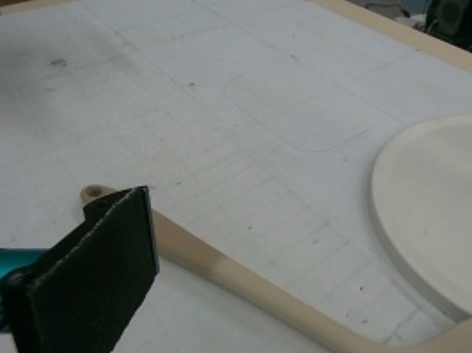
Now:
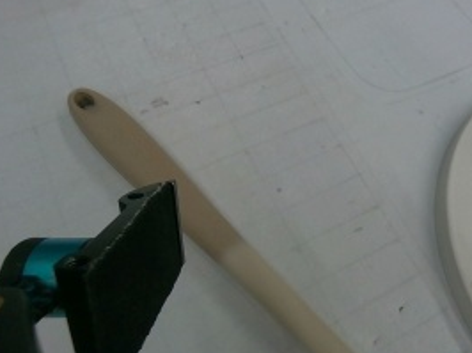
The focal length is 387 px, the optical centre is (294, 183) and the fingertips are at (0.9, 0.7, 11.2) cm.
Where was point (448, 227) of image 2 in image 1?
[382, 226]
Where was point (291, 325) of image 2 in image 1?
[277, 311]
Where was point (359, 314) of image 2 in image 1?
[330, 298]
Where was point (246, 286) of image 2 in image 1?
[235, 290]
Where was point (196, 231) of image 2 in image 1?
[186, 259]
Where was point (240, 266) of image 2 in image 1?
[227, 274]
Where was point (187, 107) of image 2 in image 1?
[171, 187]
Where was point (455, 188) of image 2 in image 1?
[379, 202]
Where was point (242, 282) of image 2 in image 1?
[231, 289]
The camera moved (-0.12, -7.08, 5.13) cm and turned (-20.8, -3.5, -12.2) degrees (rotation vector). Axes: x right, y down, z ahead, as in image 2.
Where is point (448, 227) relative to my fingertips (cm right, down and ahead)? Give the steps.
Match in image 1: (382, 226)
Lens distortion: small
Without the rotation = (382, 226) rotated by (20.8, 3.5, 12.2) degrees = (413, 105)
Disparity in y = 105 − 227 = -122 px
Pixels from centre = 105 − 183 = -78 px
Depth = (focal length × move down − pixels from centre × move ahead) ÷ disparity = (387 × (-7.08) − (-78) × 5.13) ÷ (-122) = (-2739.96 − (-400.14)) ÷ (-122) = -2339.82 ÷ (-122) = 19.2 cm
Right of the camera = (x − centre x) × depth ÷ focal length = (448 − 294) × 19.2 ÷ 387 = 7.6 cm
Down from the camera = (y − centre y) × depth ÷ focal length = (227 − 183) × 19.2 ÷ 387 = 2.2 cm
Offset = (right, down, depth) − fingertips = (7.6, 2.2, 19.2) − (0.9, 0.7, 11.2) = (6.7, 1.5, 8.0) cm
Would the fingertips close on that exact spot? no
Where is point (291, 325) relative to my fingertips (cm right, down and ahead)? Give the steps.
Match in image 1: (277, 311)
Lens distortion: small
Without the rotation = (277, 311) rotated by (20.8, 3.5, 12.2) degrees = (290, 163)
Disparity in y = 163 − 325 = -162 px
Pixels from centre = 163 − 183 = -20 px
Depth = (focal length × move down − pixels from centre × move ahead) ÷ disparity = (387 × (-7.08) − (-20) × 5.13) ÷ (-162) = (-2739.96 − (-102.6)) ÷ (-162) = -2637.36 ÷ (-162) = 16.3 cm
Right of the camera = (x − centre x) × depth ÷ focal length = (291 − 294) × 16.3 ÷ 387 = -0.1 cm
Down from the camera = (y − centre y) × depth ÷ focal length = (325 − 183) × 16.3 ÷ 387 = 6.0 cm
Offset = (right, down, depth) − fingertips = (-0.1, 6.0, 16.3) − (0.9, 0.7, 11.2) = (-1.0, 5.3, 5.1) cm
Would the fingertips close on that exact spot? no
